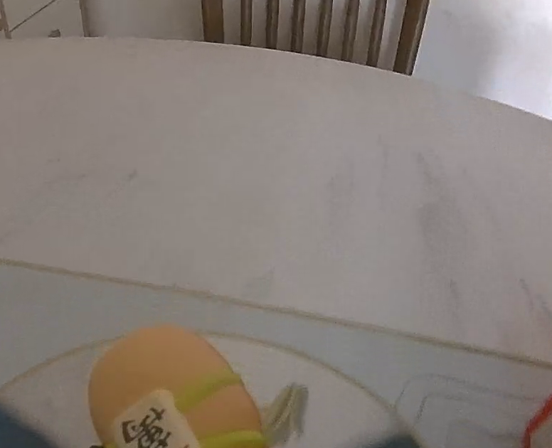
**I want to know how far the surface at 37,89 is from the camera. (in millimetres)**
about 422 mm

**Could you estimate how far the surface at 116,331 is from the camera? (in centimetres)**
about 24.4 cm

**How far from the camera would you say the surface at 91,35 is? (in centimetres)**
about 117.6 cm

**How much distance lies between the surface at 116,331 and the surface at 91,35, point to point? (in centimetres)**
about 112.5 cm

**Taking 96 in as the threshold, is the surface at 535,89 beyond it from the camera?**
nope

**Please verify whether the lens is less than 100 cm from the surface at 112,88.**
yep

